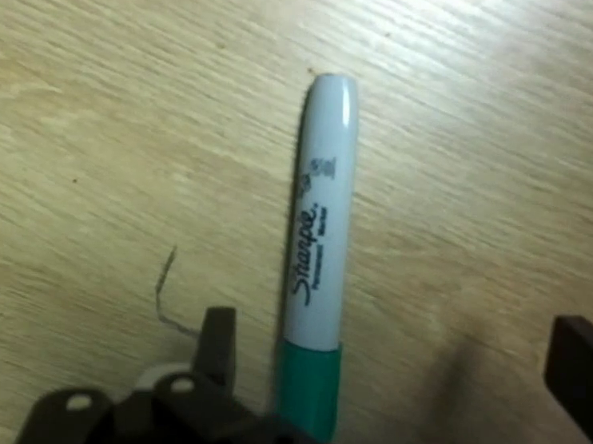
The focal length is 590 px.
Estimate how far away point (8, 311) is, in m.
0.21
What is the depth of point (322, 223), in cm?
18.4
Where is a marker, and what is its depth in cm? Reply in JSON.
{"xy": [310, 347], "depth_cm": 19.6}
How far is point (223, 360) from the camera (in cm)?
12.9
